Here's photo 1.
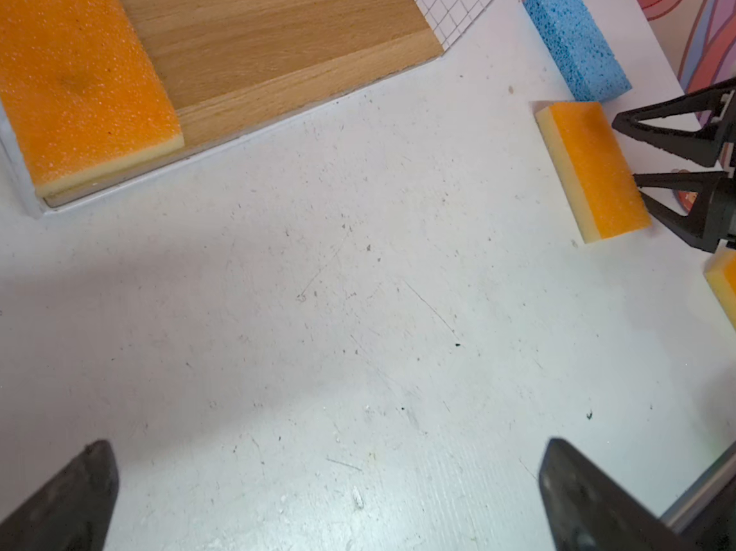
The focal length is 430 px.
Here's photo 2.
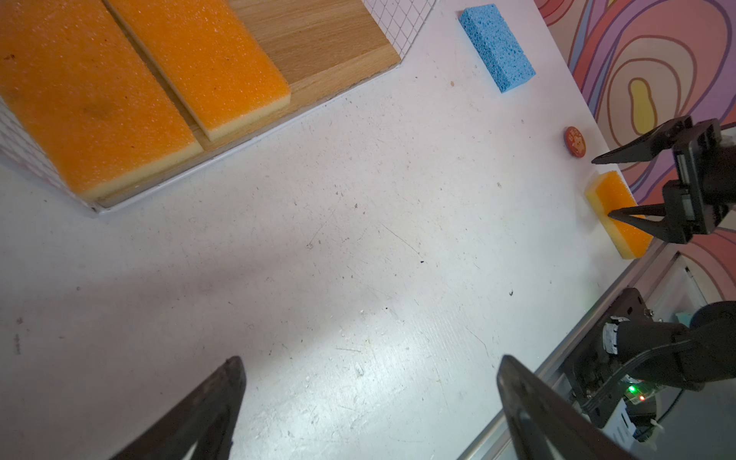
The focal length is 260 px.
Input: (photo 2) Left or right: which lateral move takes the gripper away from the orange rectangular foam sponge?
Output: right
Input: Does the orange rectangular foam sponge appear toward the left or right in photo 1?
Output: left
